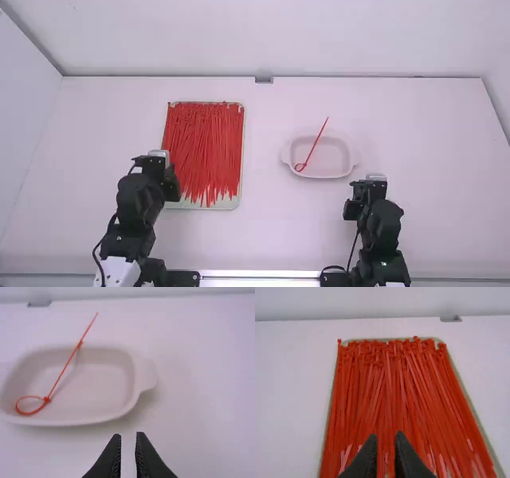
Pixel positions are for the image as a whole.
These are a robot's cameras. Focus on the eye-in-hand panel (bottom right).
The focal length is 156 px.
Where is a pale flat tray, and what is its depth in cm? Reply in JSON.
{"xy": [484, 425], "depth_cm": 27.2}
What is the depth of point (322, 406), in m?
0.283
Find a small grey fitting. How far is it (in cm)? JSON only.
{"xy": [451, 318], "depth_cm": 49.2}
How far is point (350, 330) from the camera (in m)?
0.432
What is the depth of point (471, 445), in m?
0.241
